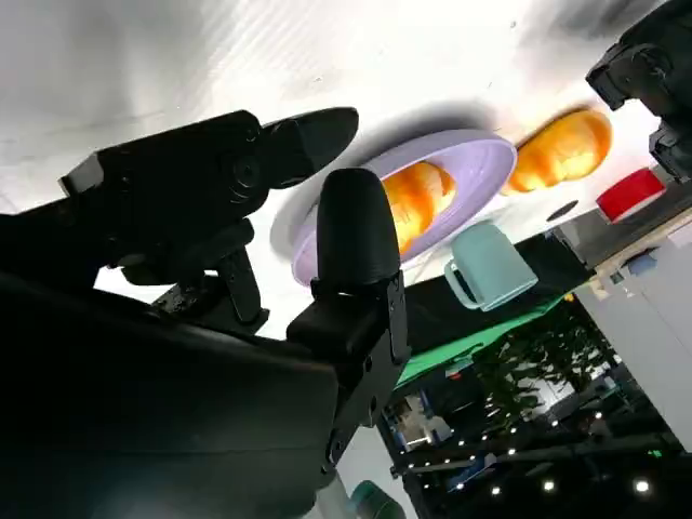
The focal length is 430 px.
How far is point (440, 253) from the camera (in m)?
0.572
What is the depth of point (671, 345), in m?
2.197
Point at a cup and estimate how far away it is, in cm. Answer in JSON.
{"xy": [495, 275], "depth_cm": 50.3}
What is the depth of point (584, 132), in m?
0.350
